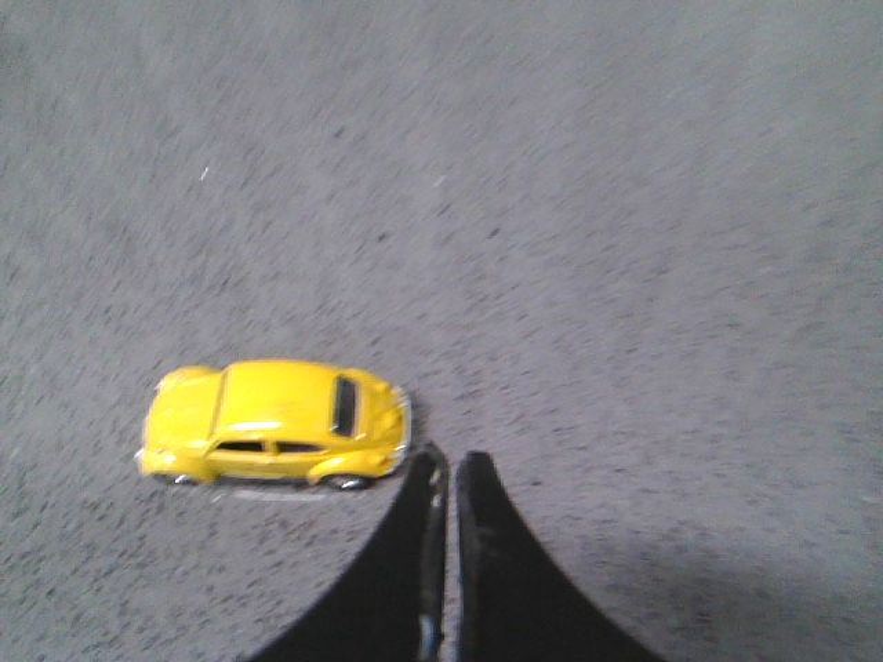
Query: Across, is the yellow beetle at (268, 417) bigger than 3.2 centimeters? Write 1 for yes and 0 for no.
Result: 1
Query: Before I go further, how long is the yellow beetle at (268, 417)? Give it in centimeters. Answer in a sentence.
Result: The estimate for the length of the yellow beetle at (268, 417) is 10.8 centimeters.
